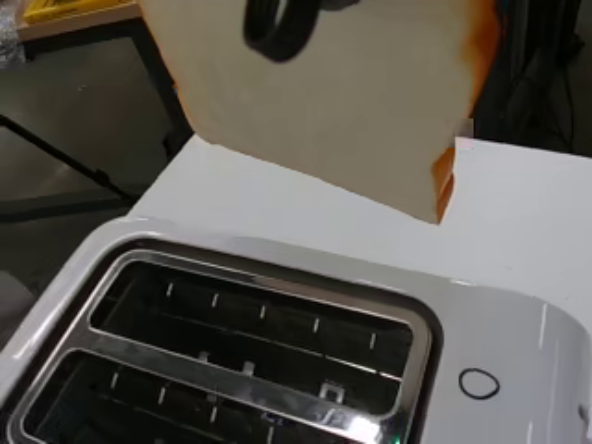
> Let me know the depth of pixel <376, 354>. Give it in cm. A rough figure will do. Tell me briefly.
Approximately 22 cm.
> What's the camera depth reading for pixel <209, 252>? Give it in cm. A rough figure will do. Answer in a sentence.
The depth is 26 cm.
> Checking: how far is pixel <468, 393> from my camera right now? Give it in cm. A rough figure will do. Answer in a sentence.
Its depth is about 19 cm.
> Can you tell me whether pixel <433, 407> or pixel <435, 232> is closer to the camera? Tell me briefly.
Going with pixel <433, 407>.
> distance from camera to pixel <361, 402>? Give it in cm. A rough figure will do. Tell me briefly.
21 cm, roughly.
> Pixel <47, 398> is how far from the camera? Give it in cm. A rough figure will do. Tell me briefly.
Depth: 24 cm.
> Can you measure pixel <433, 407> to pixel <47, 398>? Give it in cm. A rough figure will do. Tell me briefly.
16 cm
